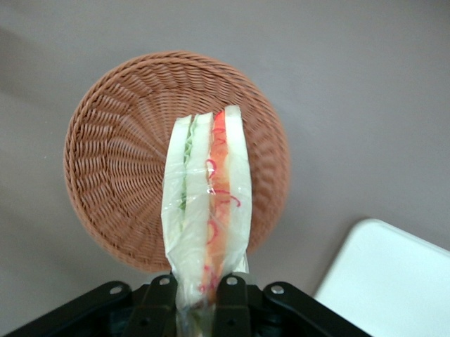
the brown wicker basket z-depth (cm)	38.8
